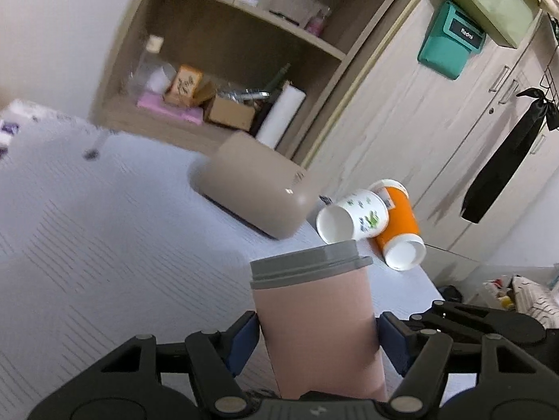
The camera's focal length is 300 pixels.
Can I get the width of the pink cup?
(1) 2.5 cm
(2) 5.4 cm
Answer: 2
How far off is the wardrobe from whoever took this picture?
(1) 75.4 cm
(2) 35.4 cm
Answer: 1
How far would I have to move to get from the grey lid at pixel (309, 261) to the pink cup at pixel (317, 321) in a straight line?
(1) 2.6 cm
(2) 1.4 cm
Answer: 1
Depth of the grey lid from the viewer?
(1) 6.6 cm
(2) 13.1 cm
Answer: 2
